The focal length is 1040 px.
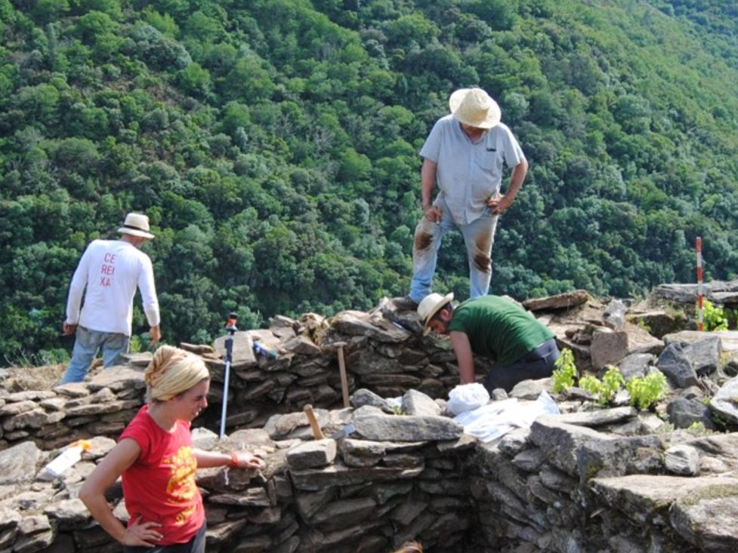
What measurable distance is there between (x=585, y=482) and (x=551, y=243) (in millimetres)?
19205

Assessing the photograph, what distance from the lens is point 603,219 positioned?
999 inches

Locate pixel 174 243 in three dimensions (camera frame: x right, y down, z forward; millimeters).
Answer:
(-4472, -752, 24054)

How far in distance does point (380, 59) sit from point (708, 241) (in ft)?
39.8

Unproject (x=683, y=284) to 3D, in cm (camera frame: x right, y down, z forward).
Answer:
(258, 7, 851)

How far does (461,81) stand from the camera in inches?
1306

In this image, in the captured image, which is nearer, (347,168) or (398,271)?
(398,271)

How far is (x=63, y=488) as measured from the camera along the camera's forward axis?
5.65 m

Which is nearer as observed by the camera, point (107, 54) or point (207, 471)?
point (207, 471)

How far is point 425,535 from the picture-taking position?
6.18 metres

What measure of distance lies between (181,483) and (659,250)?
873 inches

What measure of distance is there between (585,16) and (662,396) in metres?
35.6

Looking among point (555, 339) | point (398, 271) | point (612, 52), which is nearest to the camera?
point (555, 339)

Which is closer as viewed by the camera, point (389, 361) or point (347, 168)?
point (389, 361)

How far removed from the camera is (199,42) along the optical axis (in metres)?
33.4

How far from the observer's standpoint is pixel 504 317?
22.7 ft

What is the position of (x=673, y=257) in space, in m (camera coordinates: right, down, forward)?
(7.30, -0.44, 24.87)

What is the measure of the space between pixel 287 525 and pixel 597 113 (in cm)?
2742

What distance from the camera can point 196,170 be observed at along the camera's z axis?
89.4 feet

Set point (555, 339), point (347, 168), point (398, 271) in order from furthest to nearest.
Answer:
point (347, 168)
point (398, 271)
point (555, 339)

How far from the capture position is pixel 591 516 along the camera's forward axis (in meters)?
4.83

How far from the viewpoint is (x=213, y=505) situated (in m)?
5.76

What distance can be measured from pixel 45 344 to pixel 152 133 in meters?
8.51
